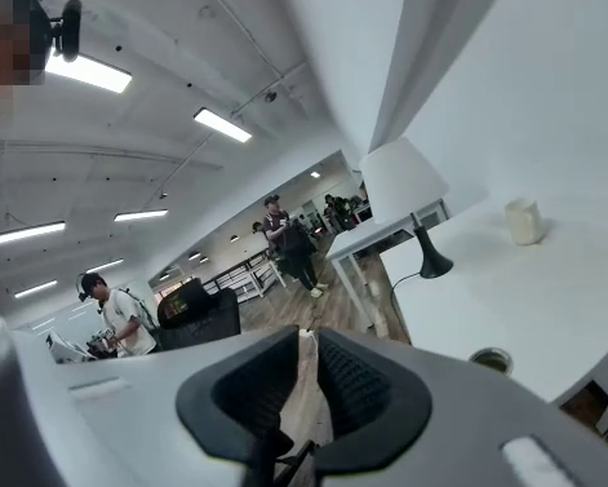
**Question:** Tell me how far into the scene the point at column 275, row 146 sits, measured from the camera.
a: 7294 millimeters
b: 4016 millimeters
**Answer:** b

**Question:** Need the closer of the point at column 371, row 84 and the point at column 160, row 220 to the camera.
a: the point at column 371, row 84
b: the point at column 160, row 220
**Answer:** a

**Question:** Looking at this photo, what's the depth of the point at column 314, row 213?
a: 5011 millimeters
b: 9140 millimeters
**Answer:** a

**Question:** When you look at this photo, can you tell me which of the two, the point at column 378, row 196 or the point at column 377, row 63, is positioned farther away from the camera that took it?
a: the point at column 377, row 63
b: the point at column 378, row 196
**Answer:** a

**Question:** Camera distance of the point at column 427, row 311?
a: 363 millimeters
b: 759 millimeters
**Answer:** a

